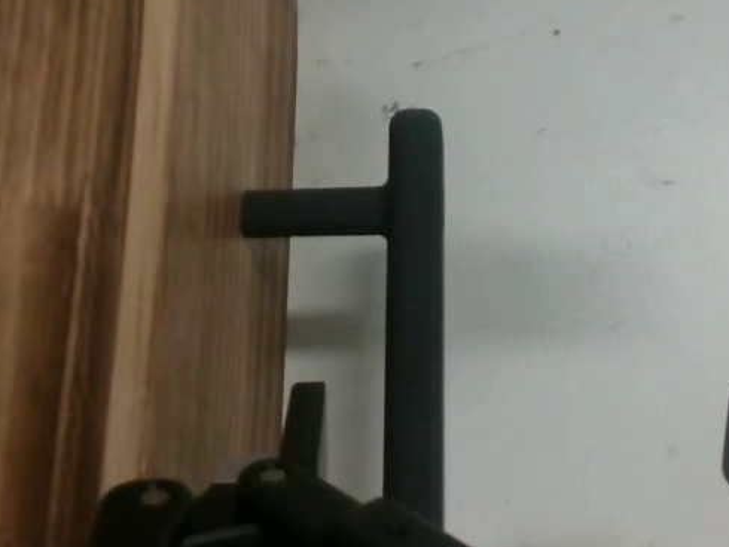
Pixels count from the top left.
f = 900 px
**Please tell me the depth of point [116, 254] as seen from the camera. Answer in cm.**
about 18.5 cm

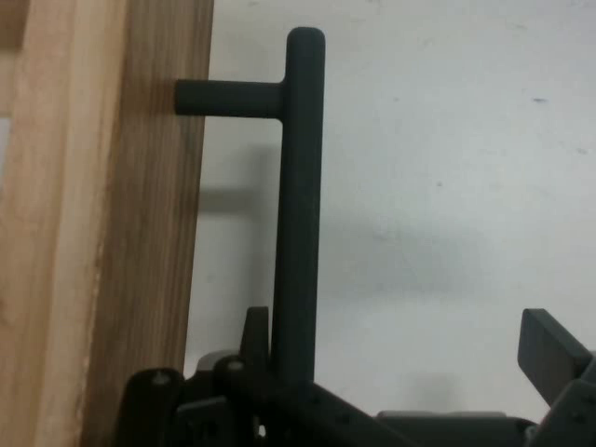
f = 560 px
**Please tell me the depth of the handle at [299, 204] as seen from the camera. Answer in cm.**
about 17.6 cm

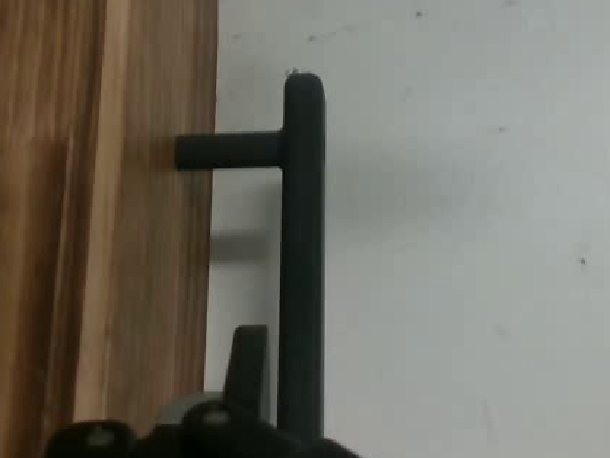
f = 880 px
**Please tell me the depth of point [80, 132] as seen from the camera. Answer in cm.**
about 26.3 cm

